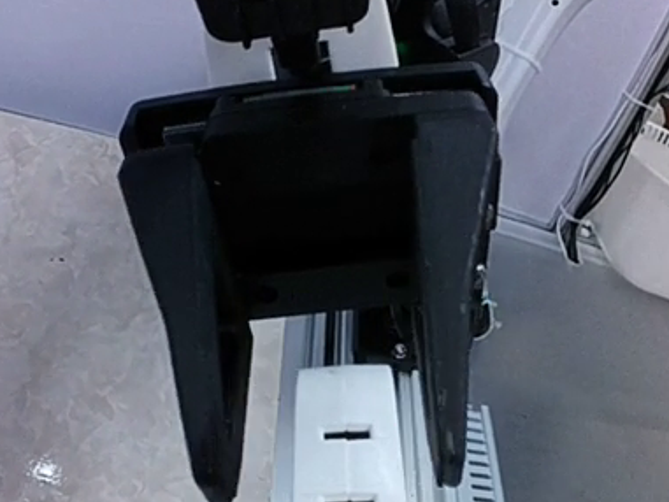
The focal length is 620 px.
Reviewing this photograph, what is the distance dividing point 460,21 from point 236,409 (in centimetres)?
17.1

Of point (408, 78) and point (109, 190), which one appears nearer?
point (408, 78)

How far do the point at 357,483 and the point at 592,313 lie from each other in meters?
0.648

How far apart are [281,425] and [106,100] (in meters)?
0.481

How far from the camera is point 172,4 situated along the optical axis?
628mm

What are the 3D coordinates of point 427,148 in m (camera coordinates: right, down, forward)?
(0.021, -0.023, 0.138)

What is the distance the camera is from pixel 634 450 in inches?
20.03

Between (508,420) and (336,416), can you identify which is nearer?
(336,416)

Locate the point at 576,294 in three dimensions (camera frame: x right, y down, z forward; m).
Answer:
(0.281, 0.049, 0.682)

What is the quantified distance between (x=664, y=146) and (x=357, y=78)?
0.884 m

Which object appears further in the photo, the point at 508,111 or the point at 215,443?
the point at 508,111

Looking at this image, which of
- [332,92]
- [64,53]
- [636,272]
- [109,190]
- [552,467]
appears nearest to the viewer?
[332,92]

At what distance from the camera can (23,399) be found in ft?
1.211

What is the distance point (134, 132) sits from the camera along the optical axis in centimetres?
15.7

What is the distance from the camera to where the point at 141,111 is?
0.161m

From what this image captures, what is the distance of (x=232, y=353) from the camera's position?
0.140 meters

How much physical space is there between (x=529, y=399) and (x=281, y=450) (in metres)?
0.247

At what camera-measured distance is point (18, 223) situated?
492 mm

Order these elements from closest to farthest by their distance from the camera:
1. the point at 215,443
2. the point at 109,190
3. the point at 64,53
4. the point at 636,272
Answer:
the point at 215,443 < the point at 109,190 < the point at 64,53 < the point at 636,272

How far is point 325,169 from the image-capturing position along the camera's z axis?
5.96 inches

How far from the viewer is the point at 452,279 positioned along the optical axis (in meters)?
0.122

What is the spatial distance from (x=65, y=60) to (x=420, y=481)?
60.0cm

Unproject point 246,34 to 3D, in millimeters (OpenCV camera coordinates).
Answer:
(-18, -45, 124)
